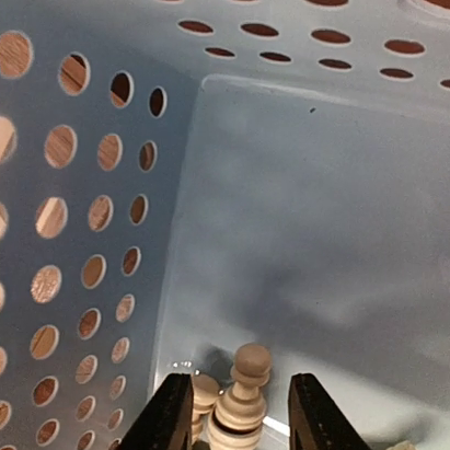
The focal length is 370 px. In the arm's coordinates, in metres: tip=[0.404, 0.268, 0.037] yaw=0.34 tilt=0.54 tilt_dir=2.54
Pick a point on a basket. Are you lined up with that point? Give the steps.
Basket: pixel (43, 131)
Going straight down, the gripper lands at: (249, 379)
Offset right in the picture ≈ -0.024 m
Offset up in the picture ≈ 0.067 m
Picture right, in the arm's axes = (cos(yaw), sin(yaw)) = (cos(0.34), sin(0.34)) = (0.943, 0.333)
Picture up, in the arm's axes = (-sin(yaw), cos(yaw)) = (-0.333, 0.943)
Move = offset right × picture right + offset up × picture up = -0.024 × (0.943, 0.333) + 0.067 × (-0.333, 0.943) = (-0.045, 0.055) m
Target = tip + move = (0.404, 0.268) + (-0.045, 0.055) = (0.359, 0.323) m
Length of the move = √((-0.045)² + 0.055²) = 0.071 m
Lined up (within 0.02 m)? 0.071 ≥ 0.02, so no
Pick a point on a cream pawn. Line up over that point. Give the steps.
Cream pawn: pixel (240, 410)
Going straight down, the gripper lands at: (249, 379)
Offset right in the picture ≈ -0.002 m
Offset up in the picture ≈ -0.010 m
Picture right, in the arm's axes = (cos(yaw), sin(yaw)) = (cos(0.34), sin(0.34)) = (0.943, 0.333)
Picture up, in the arm's axes = (-sin(yaw), cos(yaw)) = (-0.333, 0.943)
Move = offset right × picture right + offset up × picture up = -0.002 × (0.943, 0.333) + (-0.010) × (-0.333, 0.943) = (0.001, -0.010) m
Target = tip + move = (0.404, 0.268) + (0.001, -0.010) = (0.405, 0.258) m
Length of the move = √(0.001² + (-0.010)²) = 0.010 m
Lined up to begin with (within 0.02 m)? 0.010 < 0.02, so yes
